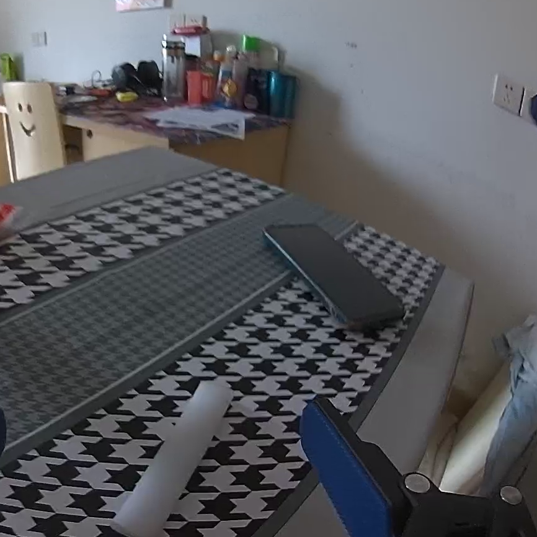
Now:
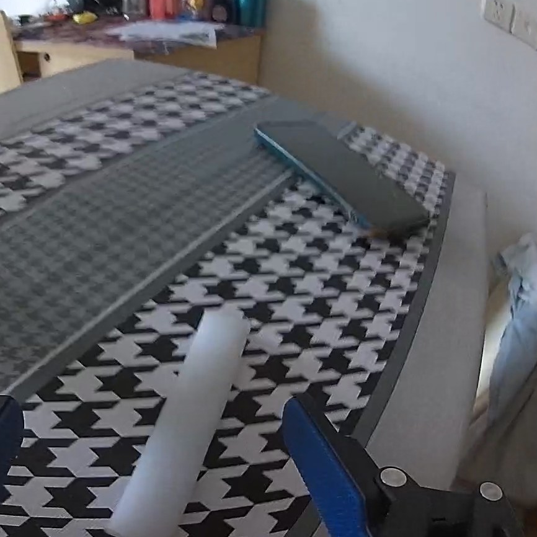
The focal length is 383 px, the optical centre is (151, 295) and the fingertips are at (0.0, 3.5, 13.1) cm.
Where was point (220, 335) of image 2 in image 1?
[209, 400]
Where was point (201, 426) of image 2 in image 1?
[187, 461]
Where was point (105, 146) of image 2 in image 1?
[137, 238]
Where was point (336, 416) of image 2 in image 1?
[293, 465]
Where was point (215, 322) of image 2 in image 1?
[207, 390]
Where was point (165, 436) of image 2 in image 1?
[160, 466]
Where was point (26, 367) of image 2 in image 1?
[64, 409]
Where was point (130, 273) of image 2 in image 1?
[148, 348]
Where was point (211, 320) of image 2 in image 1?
[204, 389]
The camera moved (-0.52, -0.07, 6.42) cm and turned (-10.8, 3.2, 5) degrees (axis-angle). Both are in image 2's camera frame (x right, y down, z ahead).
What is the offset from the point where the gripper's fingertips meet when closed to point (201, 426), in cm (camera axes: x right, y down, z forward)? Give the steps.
Same point in image 1: (187, 461)
Lens distortion: too large to triangulate
Depth ≈ 14.1 cm
Right of the camera ≈ 1.9 cm
Down from the camera ≈ 5.1 cm
From the fingertips = (right, down, depth) − fingertips = (1.9, 5.1, 14.1) − (0.0, 3.5, 13.1) = (1.9, 1.6, 1.0) cm
Between the fingers? maybe
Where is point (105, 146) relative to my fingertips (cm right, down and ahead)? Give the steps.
Same point in image 1: (137, 238)
Lens distortion: too large to triangulate
Depth ≈ 31.3 cm
Right of the camera ≈ -4.1 cm
Down from the camera ≈ -12.9 cm
From the fingertips = (right, down, depth) − fingertips = (-4.1, -12.9, 31.3) − (0.0, 3.5, 13.1) = (-4.1, -16.4, 18.2) cm
Between the fingers? no
